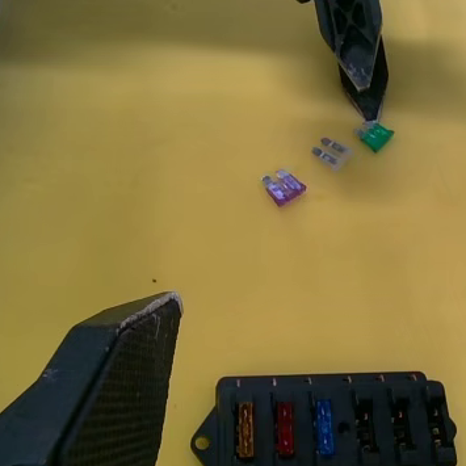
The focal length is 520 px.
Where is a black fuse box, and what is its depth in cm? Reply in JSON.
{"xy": [288, 439], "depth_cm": 19.1}
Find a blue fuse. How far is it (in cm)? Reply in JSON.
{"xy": [323, 406], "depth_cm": 20.0}
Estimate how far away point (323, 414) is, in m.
0.198
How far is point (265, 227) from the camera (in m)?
0.264
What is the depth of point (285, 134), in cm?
29.2
